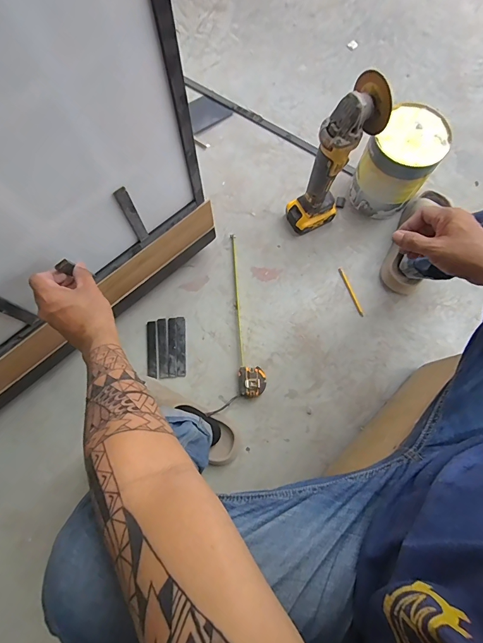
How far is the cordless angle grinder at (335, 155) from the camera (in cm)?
76.7
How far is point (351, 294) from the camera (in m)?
0.881
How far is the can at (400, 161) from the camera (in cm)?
84.8
